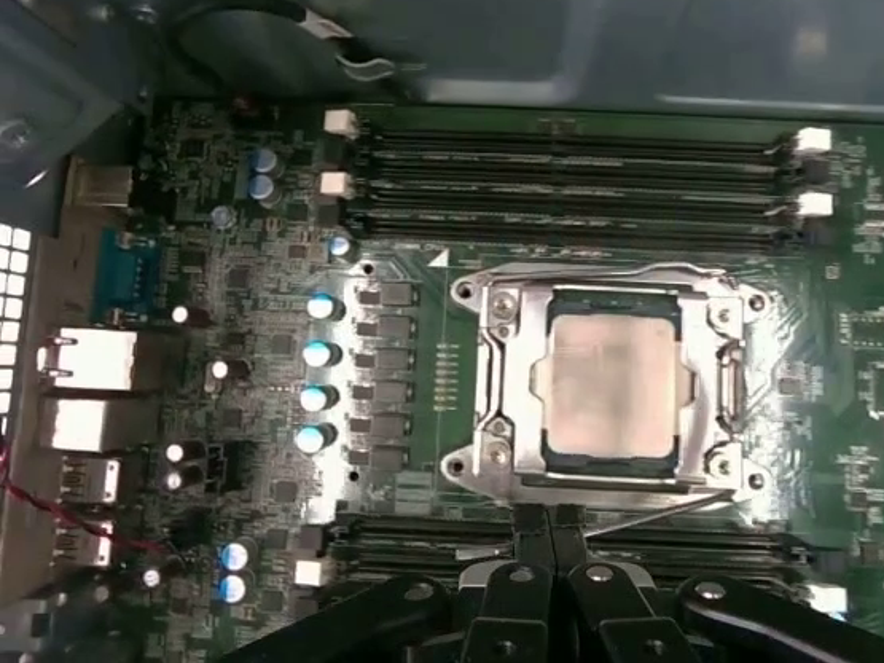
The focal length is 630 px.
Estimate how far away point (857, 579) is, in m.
0.193
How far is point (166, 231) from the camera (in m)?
0.209
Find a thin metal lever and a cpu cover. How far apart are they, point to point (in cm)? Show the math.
Thin metal lever: pixel (677, 512), depth: about 19.4 cm
Cpu cover: pixel (507, 376), depth: about 19.7 cm
Offset in the image plane: about 6.7 cm
Depth offset = 19.7 - 19.4 = 0.3 cm
Total distance = sqrt(offset in the image plane^2 + depth offset^2) = sqrt(6.7^2 + 0.3^2) = 6.7 cm
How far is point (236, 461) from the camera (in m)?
0.199
